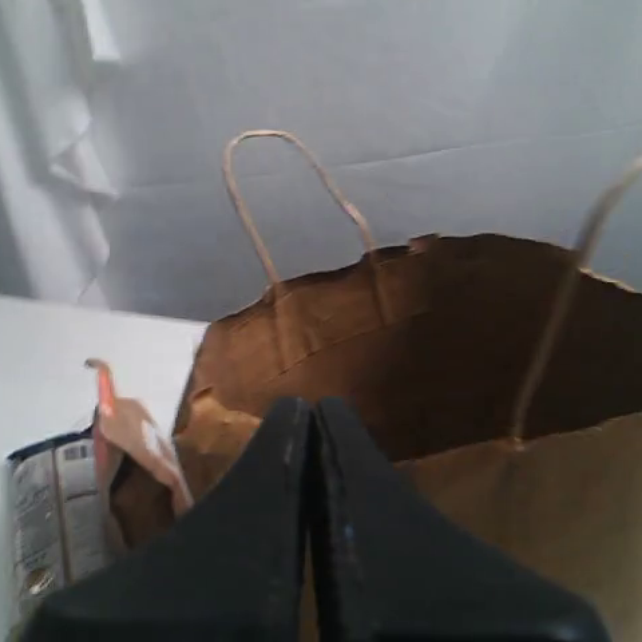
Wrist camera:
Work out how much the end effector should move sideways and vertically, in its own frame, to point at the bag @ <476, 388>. 11.5 centimeters to the right, then 13.3 centimeters down
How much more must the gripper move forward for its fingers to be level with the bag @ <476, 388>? roughly 27.8 centimeters
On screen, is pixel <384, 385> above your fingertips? yes
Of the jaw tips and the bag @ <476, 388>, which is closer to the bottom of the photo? the jaw tips
